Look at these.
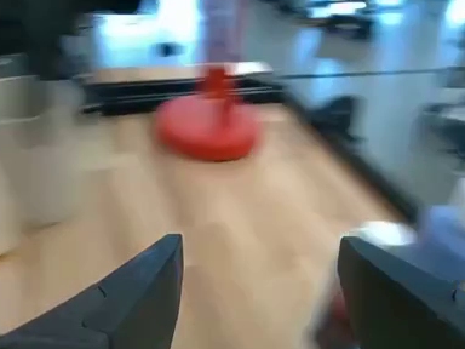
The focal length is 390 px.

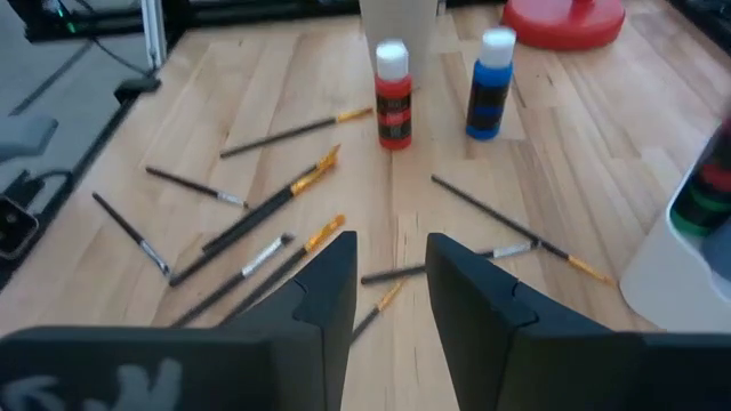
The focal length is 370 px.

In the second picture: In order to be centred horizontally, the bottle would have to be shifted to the left.
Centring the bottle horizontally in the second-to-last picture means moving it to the left.
